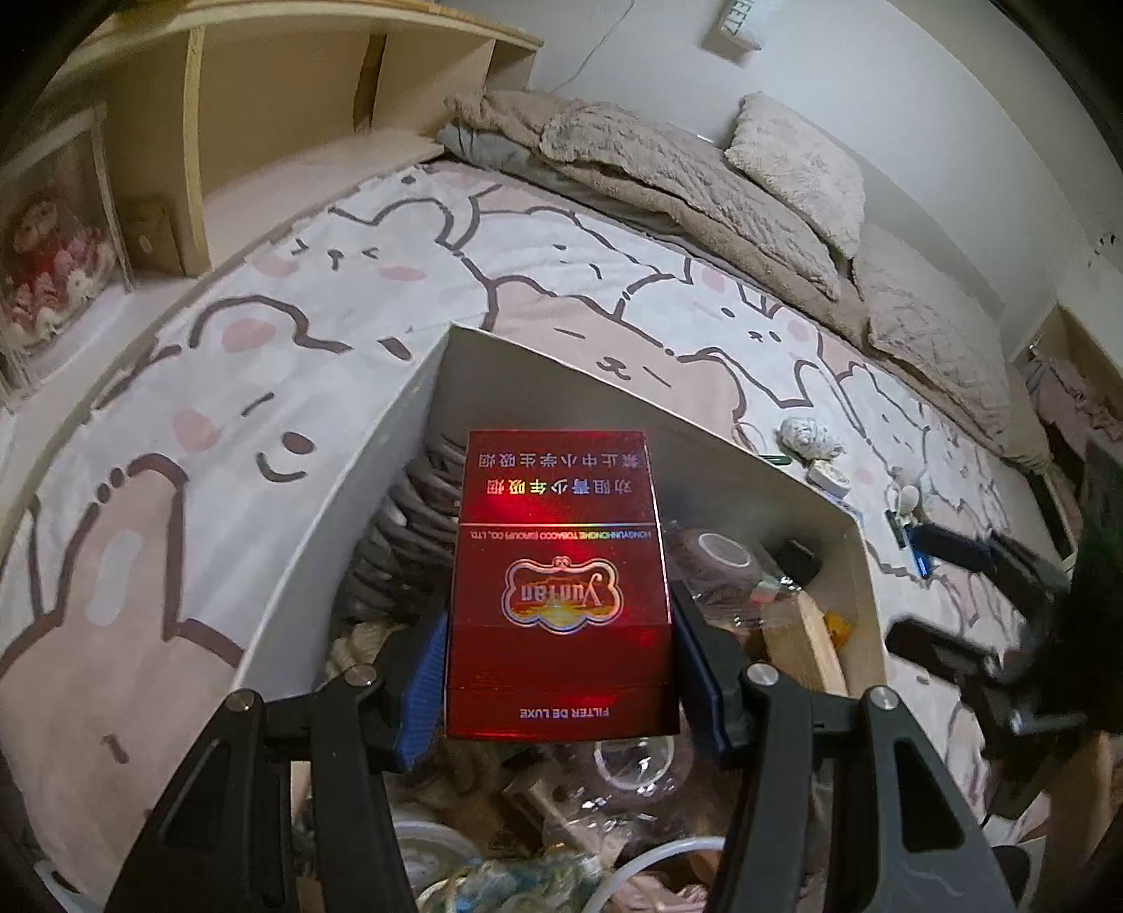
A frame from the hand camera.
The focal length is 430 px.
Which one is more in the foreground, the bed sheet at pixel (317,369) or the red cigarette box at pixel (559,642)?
the red cigarette box
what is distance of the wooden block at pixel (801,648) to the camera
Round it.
Roughly 18 centimetres from the viewpoint.
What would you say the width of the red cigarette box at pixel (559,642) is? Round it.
About 5 centimetres, judging by the image.
